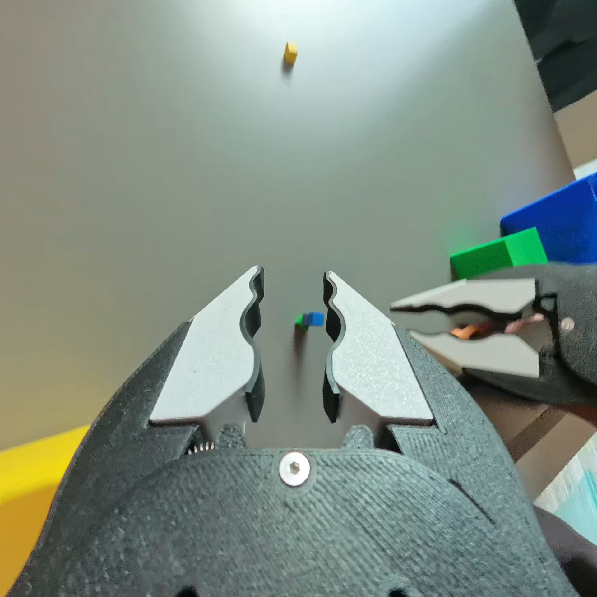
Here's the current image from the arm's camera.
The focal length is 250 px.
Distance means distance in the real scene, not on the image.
Operator: What distance is there between the point at (280, 389) and the point at (583, 150)?
Robot: approx. 2.070 metres
Operator: i need the depth for the point at (158, 126)
Robot: approx. 0.206 metres
Operator: What distance is the point at (215, 205) from the camera at?
Robot: approx. 0.215 metres
Operator: please estimate depth for the point at (583, 150)
Robot: approx. 1.324 metres
Operator: How far is the point at (395, 159) from me, looking through this camera?
Robot: approx. 0.299 metres
Operator: Give me the depth of the point at (249, 203).
Robot: approx. 0.227 metres
Operator: the depth at the point at (528, 197)?
Robot: approx. 0.388 metres
